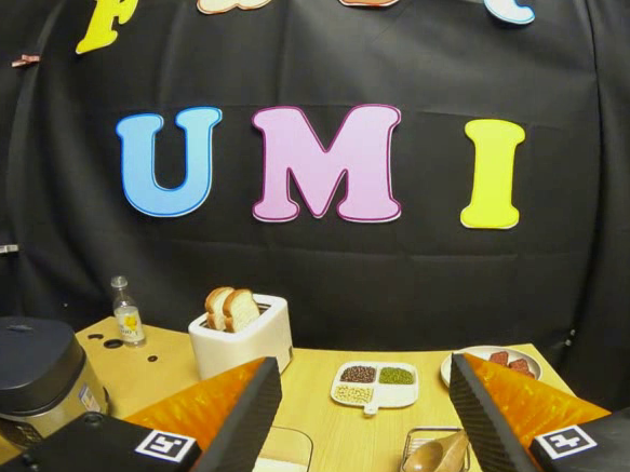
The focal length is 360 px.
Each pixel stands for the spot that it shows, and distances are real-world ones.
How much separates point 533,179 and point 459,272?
0.34 meters

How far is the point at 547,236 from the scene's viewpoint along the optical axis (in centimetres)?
77.7

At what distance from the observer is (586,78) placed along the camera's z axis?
694 millimetres

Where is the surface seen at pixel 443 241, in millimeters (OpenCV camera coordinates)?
(308, 18, 800)

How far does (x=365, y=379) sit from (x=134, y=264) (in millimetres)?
682

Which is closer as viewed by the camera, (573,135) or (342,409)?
(342,409)

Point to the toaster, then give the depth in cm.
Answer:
(241,336), 53.1 cm

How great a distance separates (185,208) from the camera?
84.5 centimetres

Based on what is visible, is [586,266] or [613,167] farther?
[586,266]

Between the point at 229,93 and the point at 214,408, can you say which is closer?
the point at 214,408

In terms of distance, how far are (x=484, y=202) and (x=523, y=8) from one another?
2.325ft

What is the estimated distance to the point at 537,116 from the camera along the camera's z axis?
2.405 feet

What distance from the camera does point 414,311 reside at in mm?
828

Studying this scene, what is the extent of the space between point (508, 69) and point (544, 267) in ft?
2.04

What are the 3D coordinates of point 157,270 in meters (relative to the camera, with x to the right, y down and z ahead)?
(-0.433, 0.113, 0.880)

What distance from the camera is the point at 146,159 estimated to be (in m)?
0.83

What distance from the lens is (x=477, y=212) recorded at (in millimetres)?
785

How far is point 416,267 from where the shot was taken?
31.97 inches
